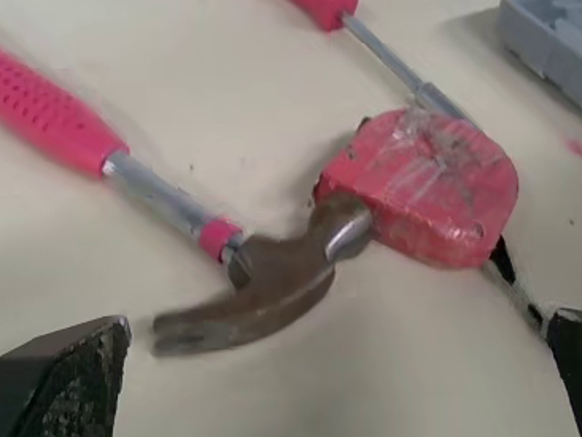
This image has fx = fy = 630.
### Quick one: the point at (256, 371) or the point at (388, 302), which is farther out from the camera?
The point at (388, 302)

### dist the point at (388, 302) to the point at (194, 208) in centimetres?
6.0 cm

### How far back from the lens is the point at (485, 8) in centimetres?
29.7 cm

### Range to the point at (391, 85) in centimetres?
24.3 cm

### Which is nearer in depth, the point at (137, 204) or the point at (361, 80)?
The point at (137, 204)

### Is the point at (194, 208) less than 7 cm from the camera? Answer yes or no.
No

